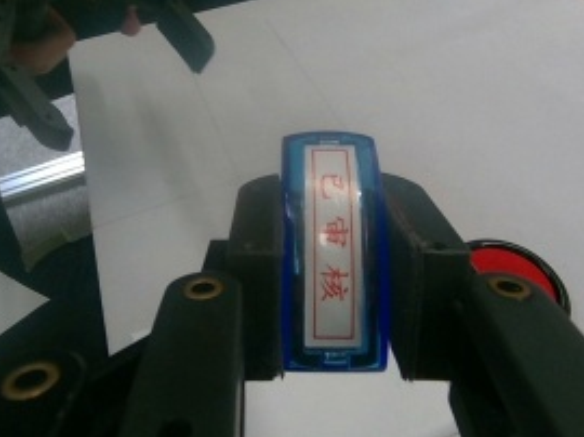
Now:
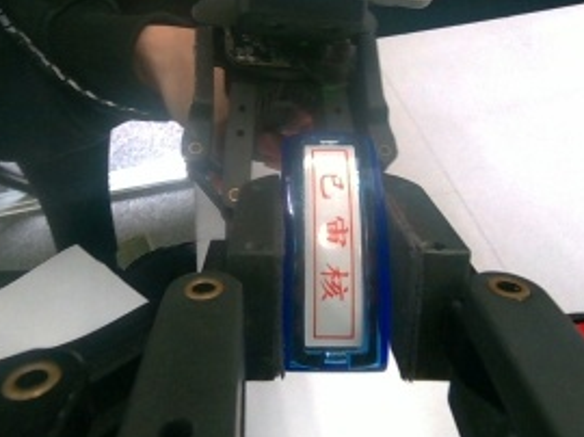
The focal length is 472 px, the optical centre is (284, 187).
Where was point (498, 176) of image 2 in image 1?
[393, 120]
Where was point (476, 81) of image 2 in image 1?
[366, 29]
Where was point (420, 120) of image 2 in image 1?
[315, 73]
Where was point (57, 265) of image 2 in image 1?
out of view
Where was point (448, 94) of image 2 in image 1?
[340, 45]
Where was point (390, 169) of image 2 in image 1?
[289, 126]
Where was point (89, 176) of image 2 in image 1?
out of view
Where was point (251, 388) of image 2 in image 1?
hidden
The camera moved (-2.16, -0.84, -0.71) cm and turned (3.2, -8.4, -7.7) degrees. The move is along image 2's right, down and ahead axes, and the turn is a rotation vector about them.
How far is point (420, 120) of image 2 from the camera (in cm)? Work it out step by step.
Same point in image 1: (315, 73)
Lens distortion: small
Corrected for the turn = (315, 73) rotated by (-3.2, 8.4, 7.7) degrees = (398, 108)
Parallax in x = 398 - 420 = -22 px
Pixels from centre = 398 - 284 = 114 px
Depth = (focal length · move right - pixels from centre · move ahead) / parallax = (472 · (-2.16) - 114 · (-0.71)) / (-22) = (-1019.52 - (-80.94)) / (-22) = -938.58 / (-22) = 42.7 cm
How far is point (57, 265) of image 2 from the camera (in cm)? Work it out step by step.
Same point in image 1: out of view, so can't triangulate
Depth ≈ 36.4 cm
